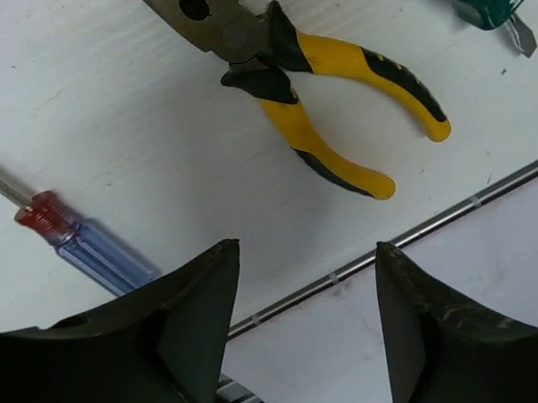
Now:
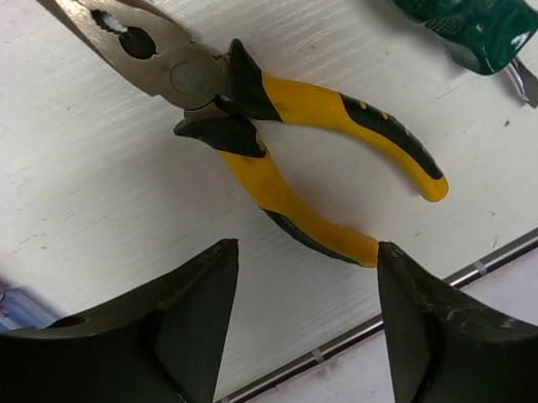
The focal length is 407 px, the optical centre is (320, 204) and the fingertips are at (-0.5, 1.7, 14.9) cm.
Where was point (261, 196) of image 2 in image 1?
[292, 137]
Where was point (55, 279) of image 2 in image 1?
[118, 212]
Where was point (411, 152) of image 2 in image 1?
[421, 99]
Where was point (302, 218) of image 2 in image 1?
[325, 156]
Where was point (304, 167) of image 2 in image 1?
[328, 111]
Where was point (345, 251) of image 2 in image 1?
[362, 185]
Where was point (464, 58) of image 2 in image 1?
[468, 15]
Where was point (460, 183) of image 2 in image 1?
[461, 125]
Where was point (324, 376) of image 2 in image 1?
[340, 295]
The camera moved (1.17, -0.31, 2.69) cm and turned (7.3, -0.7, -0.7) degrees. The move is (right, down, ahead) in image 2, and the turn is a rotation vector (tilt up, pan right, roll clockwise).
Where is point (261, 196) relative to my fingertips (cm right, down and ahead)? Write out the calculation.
In image 1: (292, 137)
Lens distortion: small
Without the rotation = (292, 137) rotated by (-7.3, 0.7, 0.7) degrees = (298, 189)
Parallax in x = 298 - 261 = 37 px
Pixels from centre = 298 - 320 = -22 px
Depth = (focal length * move right - pixels from centre * move ahead) / parallax = (407 * 1.17 - (-22) * 2.69) / 37 = (476.19 - (-59.18)) / 37 = 535.37 / 37 = 14.5 cm
Right of the camera = (x - centre x) * depth / focal length = (261 - 320) * 14.5 / 407 = -2.1 cm
Down from the camera = (y - centre y) * depth / focal length = (196 - 204) * 14.5 / 407 = -0.3 cm
From the fingertips = (right, down, depth) - fingertips = (-2.1, -0.3, 14.5) - (-0.5, 1.7, 14.9) = (-1.6, -2.0, -0.4) cm
Between the fingers? maybe
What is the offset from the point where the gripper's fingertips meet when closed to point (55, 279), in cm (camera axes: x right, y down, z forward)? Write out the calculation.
In image 1: (118, 212)
Lens distortion: small
Without the rotation = (118, 212) rotated by (-7.3, 0.7, 0.7) degrees = (122, 262)
Parallax in x = 122 - 55 = 67 px
Pixels from centre = 122 - 320 = -198 px
Depth = (focal length * move right - pixels from centre * move ahead) / parallax = (407 * 1.17 - (-198) * 2.69) / 67 = (476.19 - (-532.62)) / 67 = 1008.81 / 67 = 15.1 cm
Right of the camera ~ -10.0 cm
Down from the camera ~ 2.8 cm
From the fingertips = (right, down, depth) - fingertips = (-10.0, 2.8, 15.1) - (-0.5, 1.7, 14.9) = (-9.5, 1.1, 0.2) cm
Between the fingers? no
